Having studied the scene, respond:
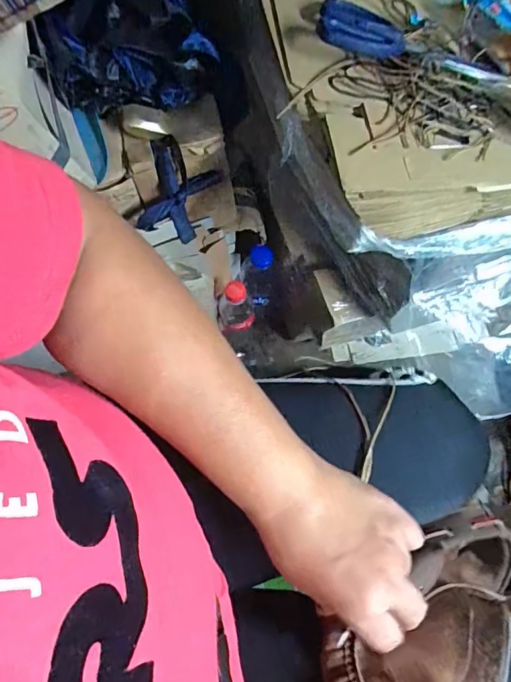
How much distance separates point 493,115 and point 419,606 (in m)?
0.41

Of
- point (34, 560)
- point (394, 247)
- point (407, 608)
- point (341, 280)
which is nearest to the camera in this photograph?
point (34, 560)

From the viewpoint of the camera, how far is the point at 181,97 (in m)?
0.53

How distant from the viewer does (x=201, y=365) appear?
0.27 metres

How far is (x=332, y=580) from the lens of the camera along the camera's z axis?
0.27m

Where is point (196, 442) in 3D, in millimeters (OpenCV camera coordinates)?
(-35, 60, 275)

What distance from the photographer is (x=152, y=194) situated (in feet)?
1.76

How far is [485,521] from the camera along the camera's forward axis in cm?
38.2

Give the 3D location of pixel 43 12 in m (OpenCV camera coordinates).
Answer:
(-0.176, -0.271, 0.393)

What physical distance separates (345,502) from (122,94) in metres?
0.47

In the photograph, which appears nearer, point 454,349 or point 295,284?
point 454,349

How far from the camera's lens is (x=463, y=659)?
0.31 m

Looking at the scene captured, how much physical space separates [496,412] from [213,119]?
463 millimetres

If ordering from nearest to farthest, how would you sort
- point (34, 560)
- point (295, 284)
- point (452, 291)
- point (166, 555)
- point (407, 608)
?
point (34, 560) → point (166, 555) → point (407, 608) → point (452, 291) → point (295, 284)

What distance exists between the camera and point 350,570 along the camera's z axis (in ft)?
0.89

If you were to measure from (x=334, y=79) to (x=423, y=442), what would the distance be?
0.33 meters

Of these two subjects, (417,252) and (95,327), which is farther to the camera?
(417,252)

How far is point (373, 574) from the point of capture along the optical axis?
273mm

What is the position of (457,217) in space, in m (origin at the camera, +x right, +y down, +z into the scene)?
(0.184, -0.112, 0.441)

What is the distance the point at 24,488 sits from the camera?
14.3 centimetres

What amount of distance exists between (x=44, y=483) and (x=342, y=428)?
0.776ft

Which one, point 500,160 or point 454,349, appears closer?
point 500,160

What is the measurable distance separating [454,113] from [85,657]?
47.6cm
